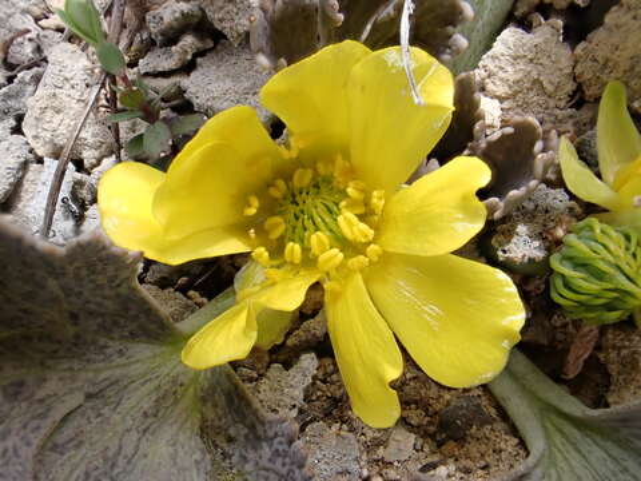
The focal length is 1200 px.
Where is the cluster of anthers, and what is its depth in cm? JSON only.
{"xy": [315, 222], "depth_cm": 11.3}
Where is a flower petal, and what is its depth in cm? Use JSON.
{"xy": [449, 314], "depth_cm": 10.2}
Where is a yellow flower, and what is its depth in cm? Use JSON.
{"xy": [335, 226], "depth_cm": 11.2}
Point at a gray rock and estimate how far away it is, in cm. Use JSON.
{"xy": [66, 108], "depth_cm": 12.8}
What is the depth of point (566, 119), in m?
0.127
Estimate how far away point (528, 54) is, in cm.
12.6
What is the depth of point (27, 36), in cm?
13.4
